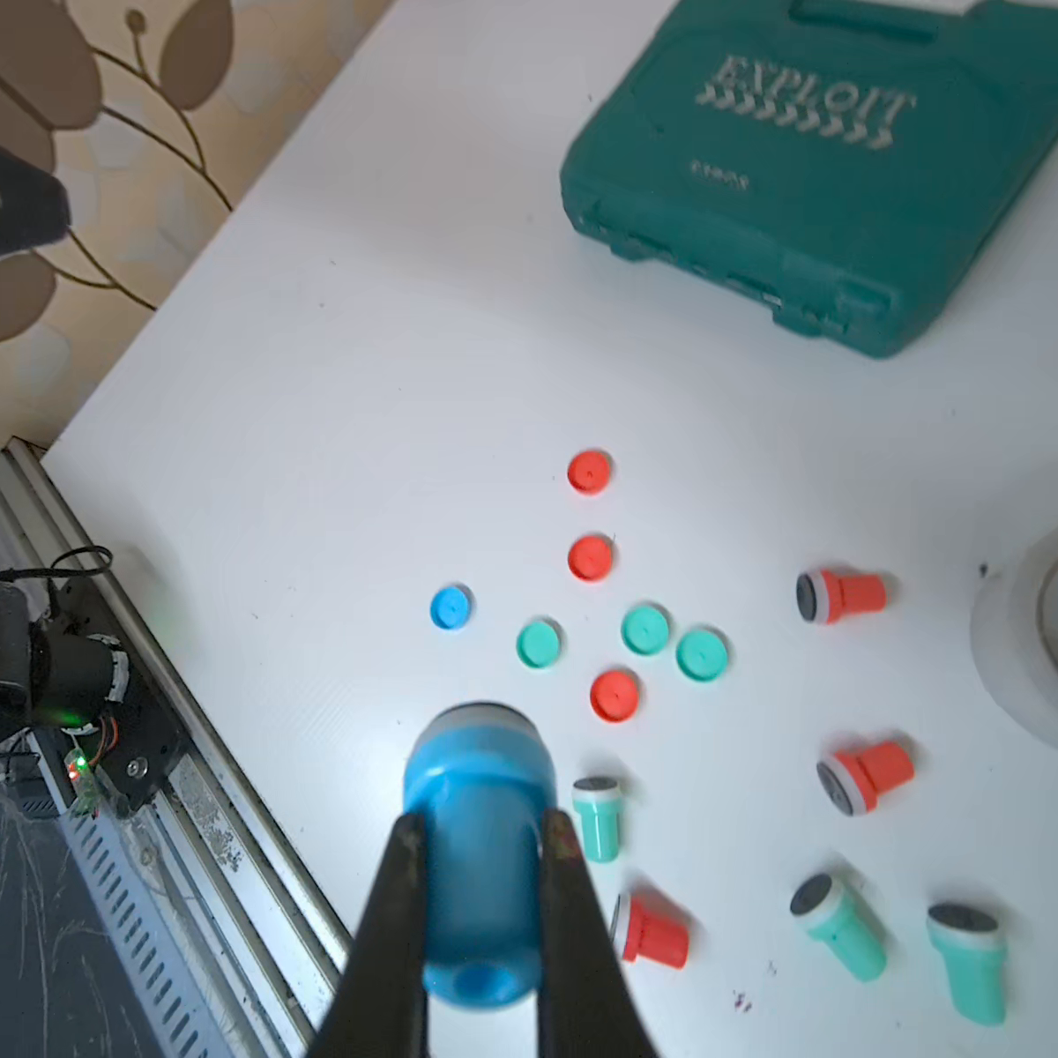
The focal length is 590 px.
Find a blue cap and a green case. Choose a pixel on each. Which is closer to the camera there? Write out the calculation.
Blue cap: at (451, 604), depth ≈ 38.7 cm
Green case: at (810, 152), depth ≈ 33.4 cm
Comparison: 33.4 < 38.7
Answer: green case
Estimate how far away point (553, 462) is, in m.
0.39
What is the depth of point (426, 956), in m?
0.08
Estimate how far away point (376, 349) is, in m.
0.48
